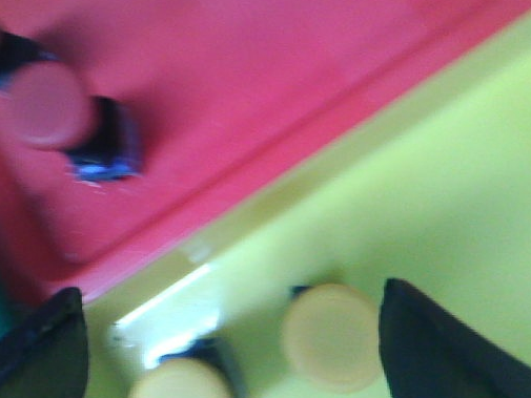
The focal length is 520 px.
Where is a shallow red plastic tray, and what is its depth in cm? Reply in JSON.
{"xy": [246, 53], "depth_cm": 29.1}
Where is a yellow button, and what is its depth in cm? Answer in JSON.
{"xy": [330, 326], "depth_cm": 18.7}
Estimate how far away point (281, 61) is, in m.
0.288
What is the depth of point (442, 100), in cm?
26.8
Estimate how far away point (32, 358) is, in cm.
8.5
